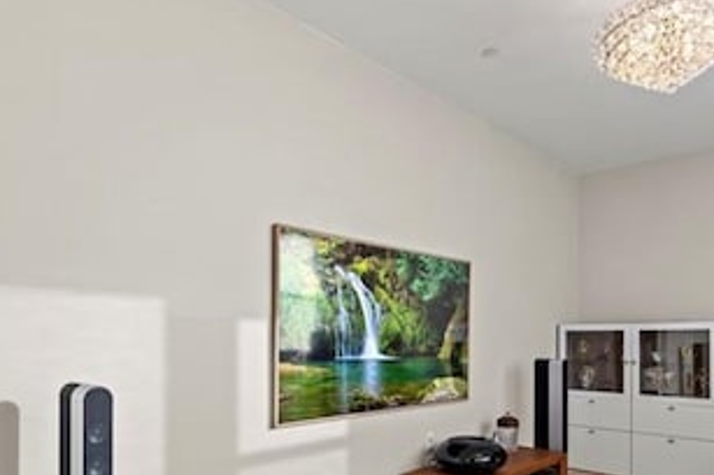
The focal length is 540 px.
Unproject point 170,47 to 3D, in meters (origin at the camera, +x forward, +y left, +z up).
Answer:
(2.31, 0.74, 0.71)

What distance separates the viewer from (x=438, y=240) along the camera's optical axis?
348 cm

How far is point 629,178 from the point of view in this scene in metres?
4.99

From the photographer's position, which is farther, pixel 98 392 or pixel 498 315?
pixel 498 315

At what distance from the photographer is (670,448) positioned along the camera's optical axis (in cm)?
393

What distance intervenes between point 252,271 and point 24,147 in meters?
0.95

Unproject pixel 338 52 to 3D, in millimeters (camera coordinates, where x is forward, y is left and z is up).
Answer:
(3040, 107, 899)

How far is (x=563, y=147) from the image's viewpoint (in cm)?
463

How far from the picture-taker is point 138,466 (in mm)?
1870

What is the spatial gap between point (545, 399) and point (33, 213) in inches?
130

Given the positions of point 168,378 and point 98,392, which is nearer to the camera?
point 98,392

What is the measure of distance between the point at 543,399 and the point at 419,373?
1176 mm

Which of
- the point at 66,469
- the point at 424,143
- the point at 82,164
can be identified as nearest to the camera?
the point at 66,469

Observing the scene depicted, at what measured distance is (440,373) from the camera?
3.30m

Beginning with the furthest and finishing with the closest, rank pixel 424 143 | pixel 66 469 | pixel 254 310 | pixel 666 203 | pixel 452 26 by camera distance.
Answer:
pixel 666 203 > pixel 424 143 > pixel 452 26 > pixel 254 310 > pixel 66 469

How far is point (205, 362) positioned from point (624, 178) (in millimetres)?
4225

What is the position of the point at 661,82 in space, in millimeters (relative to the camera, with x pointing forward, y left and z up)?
(2345, -1199, 570)

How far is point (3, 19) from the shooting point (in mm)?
1891

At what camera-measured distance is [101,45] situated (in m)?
2.10

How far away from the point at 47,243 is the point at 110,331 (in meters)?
0.36

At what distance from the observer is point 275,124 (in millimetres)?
2635

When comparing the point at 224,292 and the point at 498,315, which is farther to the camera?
the point at 498,315

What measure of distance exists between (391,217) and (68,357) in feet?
6.15
